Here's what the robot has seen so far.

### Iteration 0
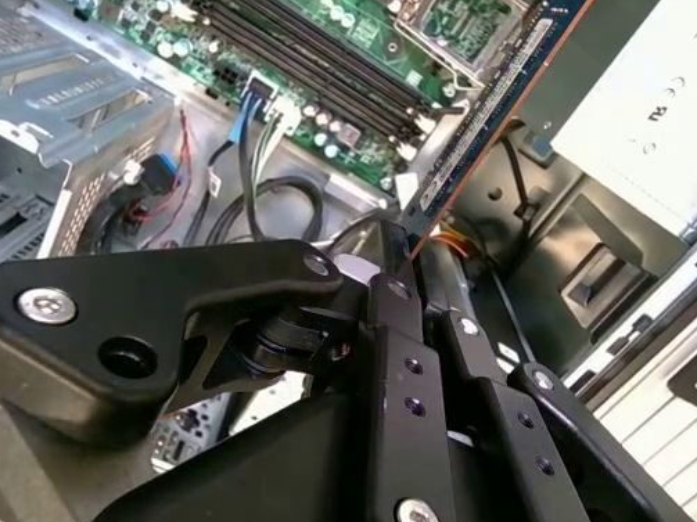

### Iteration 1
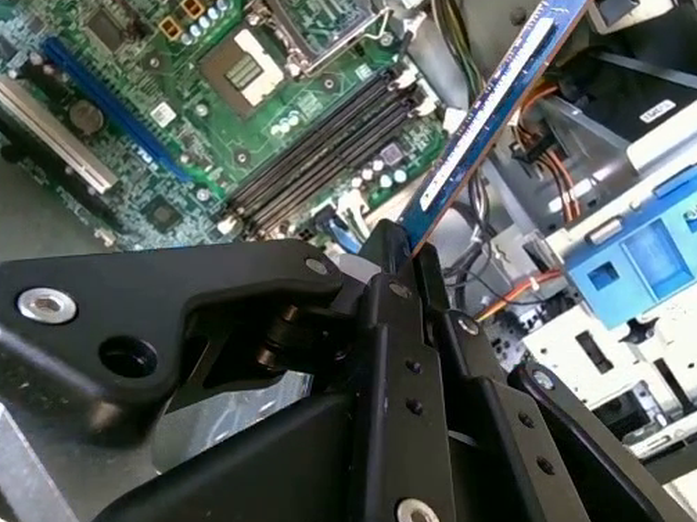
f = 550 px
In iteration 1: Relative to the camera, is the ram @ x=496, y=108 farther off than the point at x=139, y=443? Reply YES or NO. YES.
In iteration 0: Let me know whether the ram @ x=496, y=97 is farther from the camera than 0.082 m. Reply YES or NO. YES.
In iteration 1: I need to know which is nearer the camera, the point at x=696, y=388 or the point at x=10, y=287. The point at x=10, y=287.
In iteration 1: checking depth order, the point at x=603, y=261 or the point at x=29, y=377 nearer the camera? The point at x=29, y=377.
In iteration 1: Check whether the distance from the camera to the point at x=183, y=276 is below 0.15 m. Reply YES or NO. YES.
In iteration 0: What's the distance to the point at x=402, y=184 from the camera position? 0.346 m.
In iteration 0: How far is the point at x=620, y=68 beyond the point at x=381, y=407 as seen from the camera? 0.122 m.
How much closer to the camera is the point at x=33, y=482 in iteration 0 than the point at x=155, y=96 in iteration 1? 0.285 m.
